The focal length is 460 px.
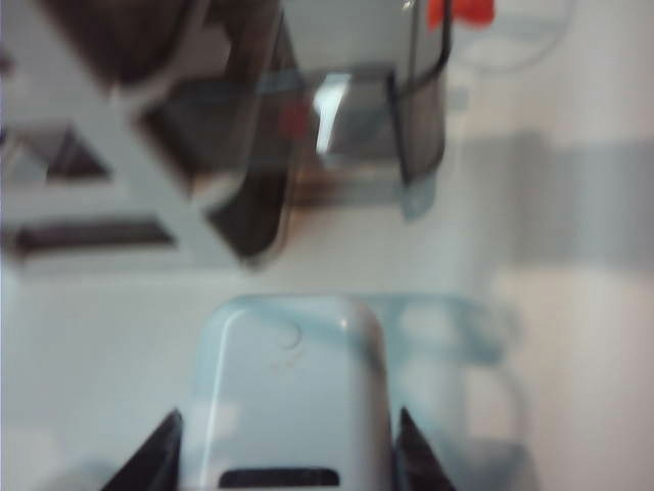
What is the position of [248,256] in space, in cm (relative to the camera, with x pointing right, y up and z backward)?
(-4.2, -0.5, -22.6)

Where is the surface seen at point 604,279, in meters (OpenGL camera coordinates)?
(0.107, -0.013, -0.185)

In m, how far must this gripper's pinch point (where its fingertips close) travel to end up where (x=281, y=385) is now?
0.01

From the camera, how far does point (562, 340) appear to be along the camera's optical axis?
17.7 centimetres

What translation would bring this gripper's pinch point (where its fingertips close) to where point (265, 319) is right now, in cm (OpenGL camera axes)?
(-0.7, 2.1, -1.2)

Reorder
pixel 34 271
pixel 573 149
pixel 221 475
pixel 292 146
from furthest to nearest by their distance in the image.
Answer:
pixel 34 271 → pixel 573 149 → pixel 292 146 → pixel 221 475

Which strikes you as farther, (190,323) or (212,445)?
(190,323)

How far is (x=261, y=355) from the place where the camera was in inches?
3.98

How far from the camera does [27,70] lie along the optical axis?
0.14 meters

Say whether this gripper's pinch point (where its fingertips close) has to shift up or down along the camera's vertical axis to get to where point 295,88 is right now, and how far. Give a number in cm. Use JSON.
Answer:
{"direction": "up", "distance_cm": 9.0}

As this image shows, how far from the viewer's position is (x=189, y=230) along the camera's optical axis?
0.664ft

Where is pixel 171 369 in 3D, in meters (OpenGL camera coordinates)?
(-0.074, -0.055, -0.209)

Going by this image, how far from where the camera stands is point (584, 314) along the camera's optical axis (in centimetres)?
18.0

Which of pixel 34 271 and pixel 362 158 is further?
pixel 34 271

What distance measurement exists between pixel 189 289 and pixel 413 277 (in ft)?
0.36

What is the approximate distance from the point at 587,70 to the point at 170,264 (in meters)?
0.24

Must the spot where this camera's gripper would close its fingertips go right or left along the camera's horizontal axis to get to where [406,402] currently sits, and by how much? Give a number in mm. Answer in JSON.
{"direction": "right", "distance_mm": 36}

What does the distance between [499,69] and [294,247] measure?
149 mm

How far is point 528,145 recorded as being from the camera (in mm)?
225

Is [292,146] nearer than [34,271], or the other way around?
[292,146]

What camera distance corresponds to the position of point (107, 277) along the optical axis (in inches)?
9.65

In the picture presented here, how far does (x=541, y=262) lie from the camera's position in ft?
0.64

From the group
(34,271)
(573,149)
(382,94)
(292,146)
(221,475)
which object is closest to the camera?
(221,475)

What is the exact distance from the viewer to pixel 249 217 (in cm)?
21.8

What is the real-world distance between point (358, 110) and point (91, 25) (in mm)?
83

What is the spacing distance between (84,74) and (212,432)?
107 millimetres

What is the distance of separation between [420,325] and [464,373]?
2.5 cm
